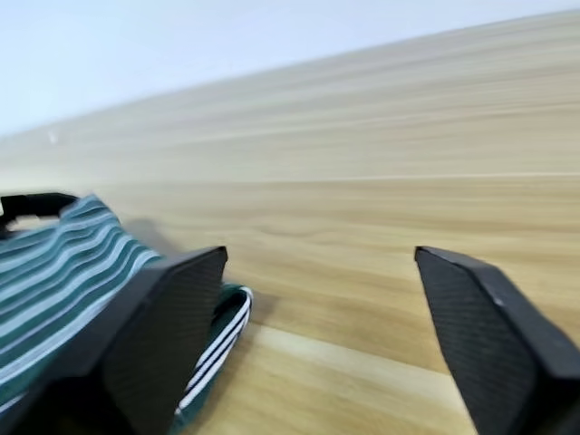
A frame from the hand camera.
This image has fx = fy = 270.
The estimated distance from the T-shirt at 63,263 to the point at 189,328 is 203 millimetres.
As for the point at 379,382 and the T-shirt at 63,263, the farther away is the T-shirt at 63,263.
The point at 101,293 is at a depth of 182 millimetres.
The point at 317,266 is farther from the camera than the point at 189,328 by 99 millimetres.
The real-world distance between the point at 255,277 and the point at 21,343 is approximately 145 millimetres.
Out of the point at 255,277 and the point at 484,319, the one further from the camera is the point at 255,277.
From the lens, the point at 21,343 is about 163 millimetres away.
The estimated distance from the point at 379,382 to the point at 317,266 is 74 millimetres.
